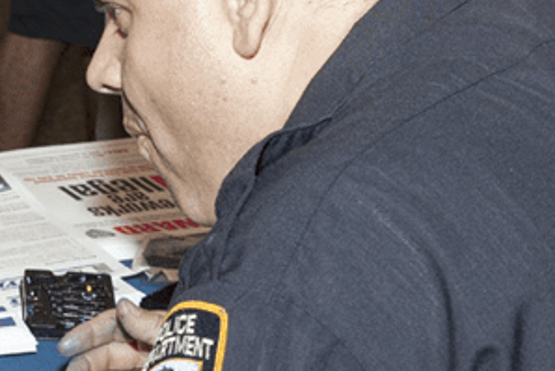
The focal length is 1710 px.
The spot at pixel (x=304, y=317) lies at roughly 89.9 centimeters from the camera.
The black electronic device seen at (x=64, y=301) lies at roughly 142.6 centimeters from the camera.
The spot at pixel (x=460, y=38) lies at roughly 101.7 centimeters from the camera.
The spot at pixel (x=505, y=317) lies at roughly 91.7 centimeters from the camera.
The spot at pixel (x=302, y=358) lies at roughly 89.5 centimeters from the camera.
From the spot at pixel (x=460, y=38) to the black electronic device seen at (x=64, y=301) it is 51.3 centimeters.
